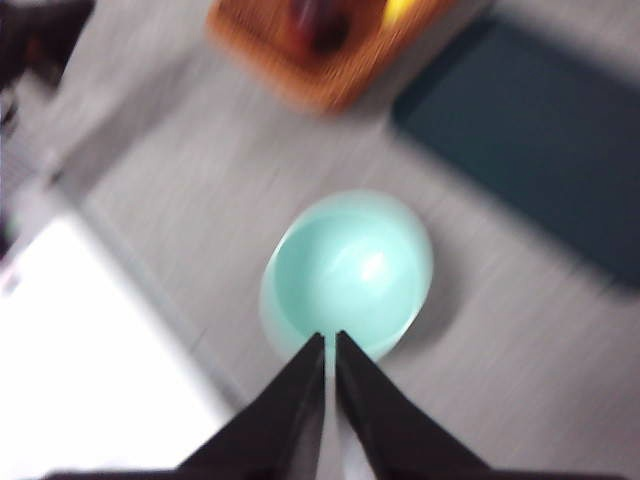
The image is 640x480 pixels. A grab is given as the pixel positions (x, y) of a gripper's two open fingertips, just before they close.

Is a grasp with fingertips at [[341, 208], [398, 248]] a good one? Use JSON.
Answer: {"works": false, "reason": "slips"}

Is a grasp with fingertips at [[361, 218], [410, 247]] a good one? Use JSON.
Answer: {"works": false, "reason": "too_narrow"}

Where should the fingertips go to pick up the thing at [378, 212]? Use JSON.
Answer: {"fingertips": [[318, 204], [349, 263]]}

